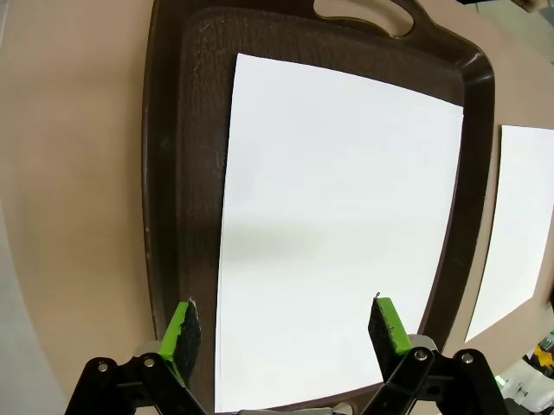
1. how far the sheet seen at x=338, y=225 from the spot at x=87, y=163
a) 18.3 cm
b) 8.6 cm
a
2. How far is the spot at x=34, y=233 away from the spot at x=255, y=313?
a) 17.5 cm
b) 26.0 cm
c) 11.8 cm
a
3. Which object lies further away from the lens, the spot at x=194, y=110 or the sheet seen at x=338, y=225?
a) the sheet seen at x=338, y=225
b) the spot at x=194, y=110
a
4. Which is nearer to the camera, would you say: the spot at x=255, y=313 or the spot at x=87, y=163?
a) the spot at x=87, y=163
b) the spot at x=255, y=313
a
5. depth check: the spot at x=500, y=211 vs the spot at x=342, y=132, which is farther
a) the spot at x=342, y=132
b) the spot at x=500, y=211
b
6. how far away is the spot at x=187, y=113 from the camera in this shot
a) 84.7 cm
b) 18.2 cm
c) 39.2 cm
b
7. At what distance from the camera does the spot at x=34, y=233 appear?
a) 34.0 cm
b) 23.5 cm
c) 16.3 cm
c
